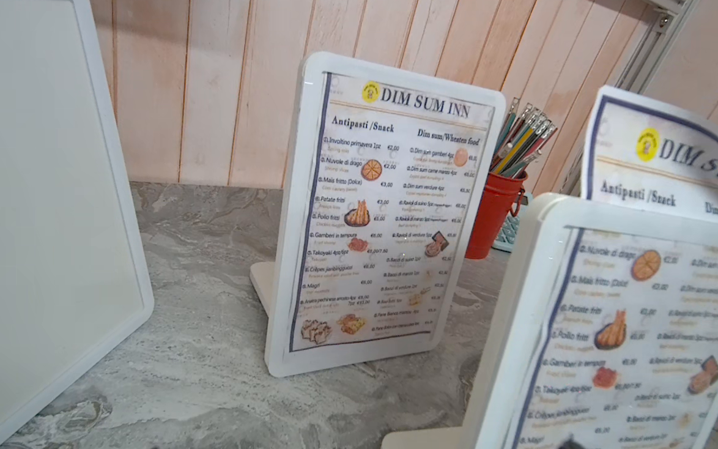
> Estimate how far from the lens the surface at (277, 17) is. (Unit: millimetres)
483
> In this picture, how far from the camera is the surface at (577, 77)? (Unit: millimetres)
741
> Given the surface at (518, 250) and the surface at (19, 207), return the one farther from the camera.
surface at (19, 207)
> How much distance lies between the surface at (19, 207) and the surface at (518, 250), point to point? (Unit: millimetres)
247
